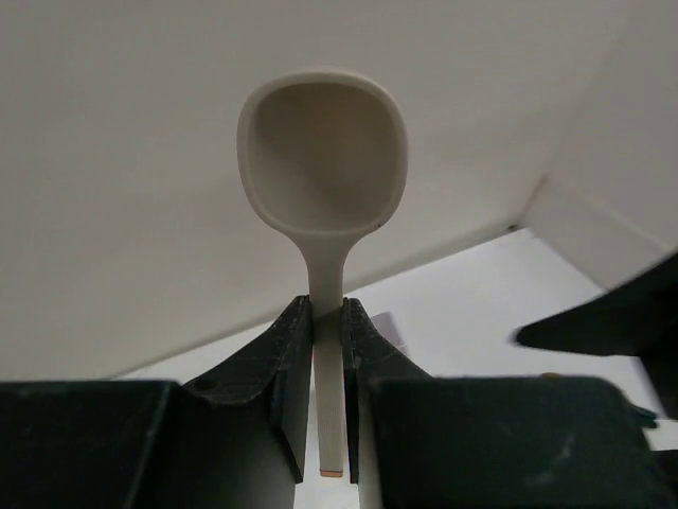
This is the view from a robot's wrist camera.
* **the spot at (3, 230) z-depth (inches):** 14.7
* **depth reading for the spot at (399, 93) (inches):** 20.3
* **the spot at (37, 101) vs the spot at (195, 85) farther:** spot at (195, 85)
